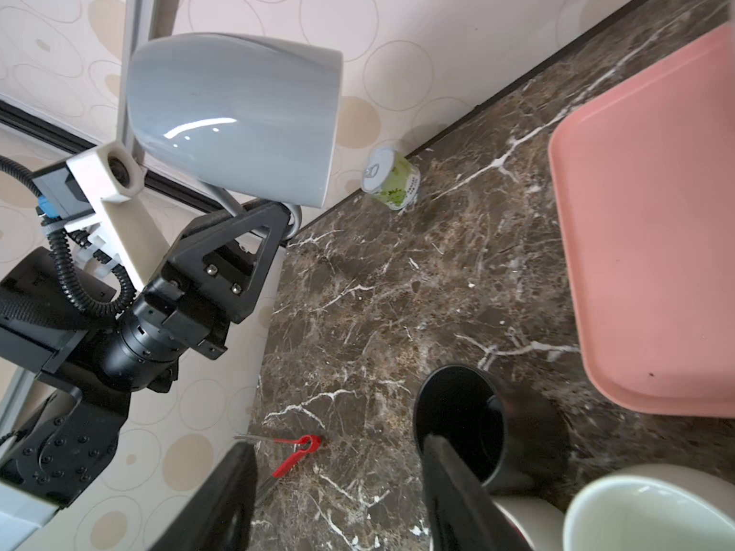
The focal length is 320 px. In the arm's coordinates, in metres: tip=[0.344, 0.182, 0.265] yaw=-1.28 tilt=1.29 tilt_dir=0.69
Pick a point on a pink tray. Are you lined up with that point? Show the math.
Pink tray: pixel (676, 192)
Spot straight below the gripper: (577, 482)
Gap right in the picture ≈ 0.109 m
Gap up in the picture ≈ 0.174 m
Picture right, in the arm's axes = (cos(yaw), sin(yaw)) = (cos(-1.28), sin(-1.28)) = (0.287, -0.958)
Picture up, in the arm's axes = (-sin(yaw), cos(yaw)) = (0.958, 0.287)
Move = gap right * picture right + gap up * picture up = 0.109 * (0.287, -0.958) + 0.174 * (0.958, 0.287) = (0.198, -0.054) m
Goal = tip + move = (0.344, 0.182) + (0.198, -0.054) = (0.542, 0.128) m
Distance to move = sqrt(0.198^2 + (-0.054)^2) = 0.205 m
Lined up (within 0.02 m)? 0.205 >= 0.02, so no
